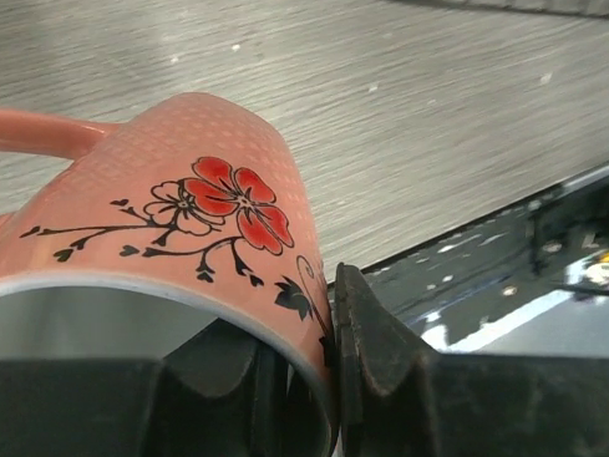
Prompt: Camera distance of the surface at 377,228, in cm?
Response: Its depth is about 38.6 centimetres.

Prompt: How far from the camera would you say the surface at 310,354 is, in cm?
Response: That's 9.3 centimetres.

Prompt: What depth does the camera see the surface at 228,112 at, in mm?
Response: Somewhere near 146 millimetres.

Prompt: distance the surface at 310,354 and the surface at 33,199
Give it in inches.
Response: Close to 2.5 inches.

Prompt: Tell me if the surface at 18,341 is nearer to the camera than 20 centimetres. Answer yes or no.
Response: Yes

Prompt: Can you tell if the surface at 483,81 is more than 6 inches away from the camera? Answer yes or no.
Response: Yes

